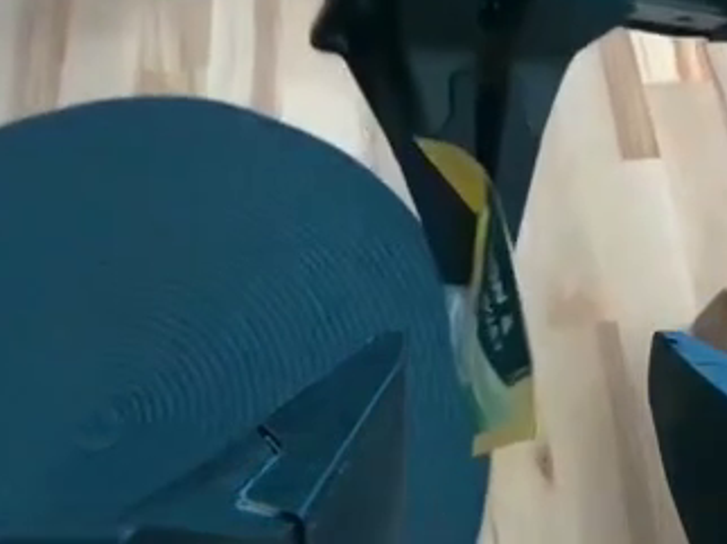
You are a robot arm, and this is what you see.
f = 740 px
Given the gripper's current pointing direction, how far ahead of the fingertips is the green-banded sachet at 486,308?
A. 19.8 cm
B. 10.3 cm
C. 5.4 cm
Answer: C
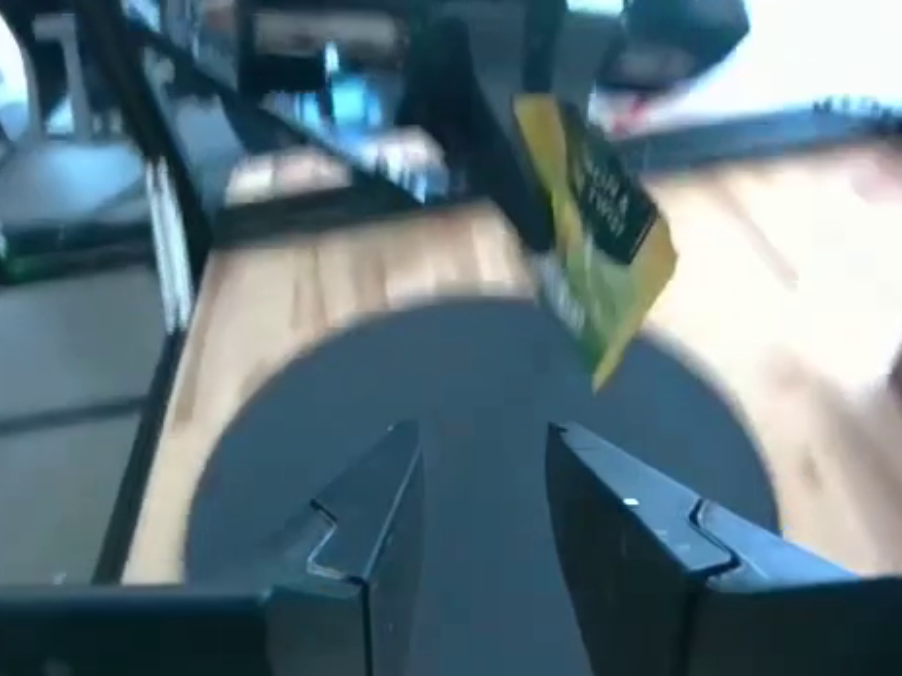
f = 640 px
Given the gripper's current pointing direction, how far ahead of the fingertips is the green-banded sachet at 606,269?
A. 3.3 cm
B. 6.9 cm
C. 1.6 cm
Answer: B
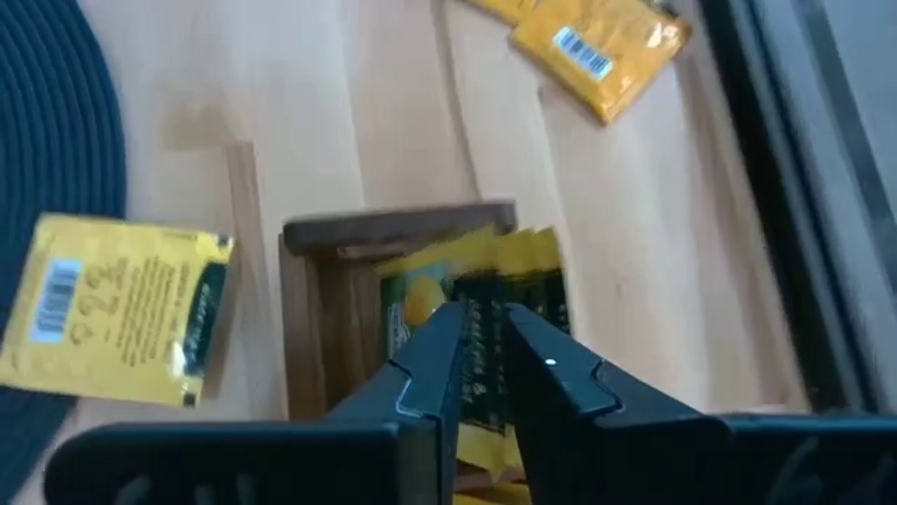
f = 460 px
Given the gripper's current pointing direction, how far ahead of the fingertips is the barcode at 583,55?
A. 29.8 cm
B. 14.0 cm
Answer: B
